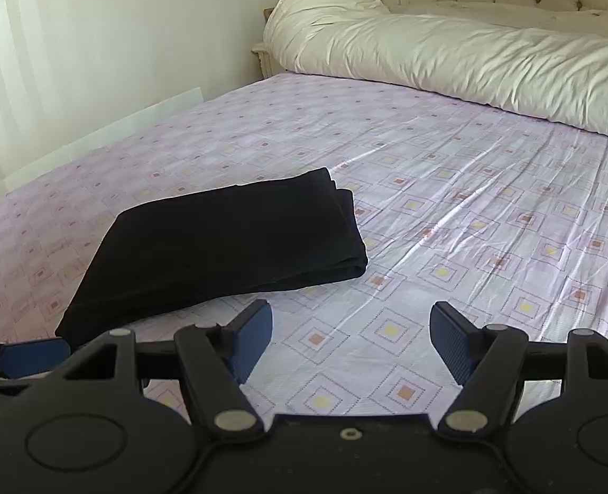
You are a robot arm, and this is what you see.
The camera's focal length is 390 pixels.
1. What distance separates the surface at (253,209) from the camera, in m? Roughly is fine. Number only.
0.43
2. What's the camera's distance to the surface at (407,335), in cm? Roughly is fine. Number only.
31
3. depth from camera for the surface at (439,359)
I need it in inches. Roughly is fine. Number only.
11
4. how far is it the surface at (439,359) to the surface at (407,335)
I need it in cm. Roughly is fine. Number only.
3
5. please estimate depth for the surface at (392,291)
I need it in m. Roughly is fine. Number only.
0.35
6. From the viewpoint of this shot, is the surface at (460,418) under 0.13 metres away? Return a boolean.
true
